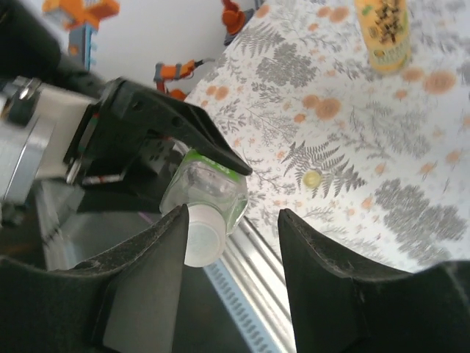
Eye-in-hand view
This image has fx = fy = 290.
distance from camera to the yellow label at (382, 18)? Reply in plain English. Somewhere near 0.386 metres.
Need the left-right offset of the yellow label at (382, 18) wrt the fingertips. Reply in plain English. Best guess: 0.198 metres to the right.
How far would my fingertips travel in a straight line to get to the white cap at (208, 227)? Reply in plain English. Approximately 0.021 metres.
